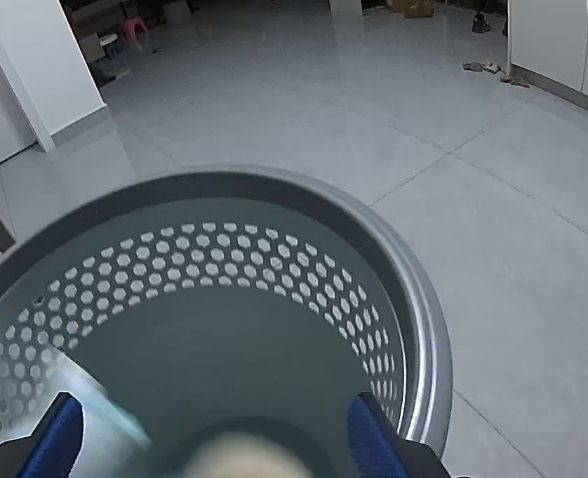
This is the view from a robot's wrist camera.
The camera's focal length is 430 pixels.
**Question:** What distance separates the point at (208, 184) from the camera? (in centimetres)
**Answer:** about 25.6 cm

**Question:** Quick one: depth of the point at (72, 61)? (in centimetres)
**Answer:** about 203.1 cm

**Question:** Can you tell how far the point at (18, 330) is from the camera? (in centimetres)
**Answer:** about 23.2 cm

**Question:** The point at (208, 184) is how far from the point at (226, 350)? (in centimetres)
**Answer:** about 12.9 cm

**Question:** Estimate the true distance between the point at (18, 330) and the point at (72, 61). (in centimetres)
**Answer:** about 232.6 cm

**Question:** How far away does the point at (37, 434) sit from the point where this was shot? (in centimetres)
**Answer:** about 7.9 cm

